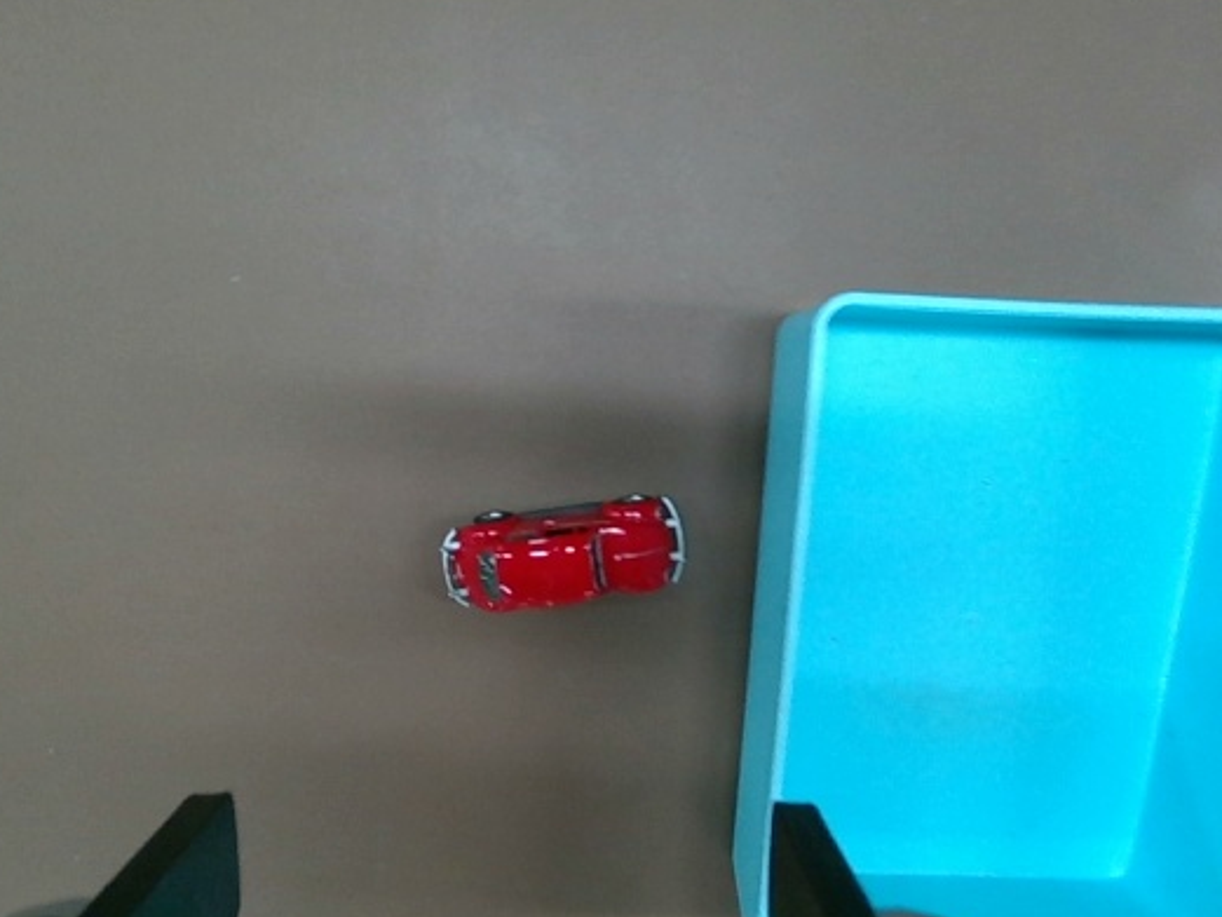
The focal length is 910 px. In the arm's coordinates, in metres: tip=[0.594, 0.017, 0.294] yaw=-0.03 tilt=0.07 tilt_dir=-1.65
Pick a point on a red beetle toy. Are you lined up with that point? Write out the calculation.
Red beetle toy: at (568, 554)
Spot straight below the gripper: (544, 511)
Error right in the picture ~ 0.011 m
Error up in the picture ~ -0.016 m
Picture right, in the arm's axes = (cos(yaw), sin(yaw)) = (cos(-0.03), sin(-0.03)) = (1.000, -0.030)
Picture up, in the arm's axes = (-sin(yaw), cos(yaw)) = (0.030, 1.000)
Move = error right * picture right + error up * picture up = 0.011 * (1.000, -0.030) + (-0.016) * (0.030, 1.000) = (0.011, -0.016) m
New position = tip + move = (0.594, 0.017) + (0.011, -0.016) = (0.605, 0.001) m
Length of the move = sqrt(0.011**2 + (-0.016)**2) = 0.019 m
Lined up (within 0.02 m)? 0.019 < 0.02, so yes
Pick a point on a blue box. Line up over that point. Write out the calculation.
Blue box: at (1030, 671)
Spot straight below the gripper: (544, 511)
Error right in the picture ~ 0.250 m
Error up in the picture ~ -0.090 m
Picture right, in the arm's axes = (cos(yaw), sin(yaw)) = (cos(-0.03), sin(-0.03)) = (1.000, -0.030)
Picture up, in the arm's axes = (-sin(yaw), cos(yaw)) = (0.030, 1.000)
Move = error right * picture right + error up * picture up = 0.250 * (1.000, -0.030) + (-0.090) * (0.030, 1.000) = (0.247, -0.098) m
New position = tip + move = (0.594, 0.017) + (0.247, -0.098) = (0.841, -0.081) m
Length of the move = sqrt(0.247**2 + (-0.098)**2) = 0.266 m
Lined up to begin with (within 0.02 m)? 0.266 >= 0.02, so no
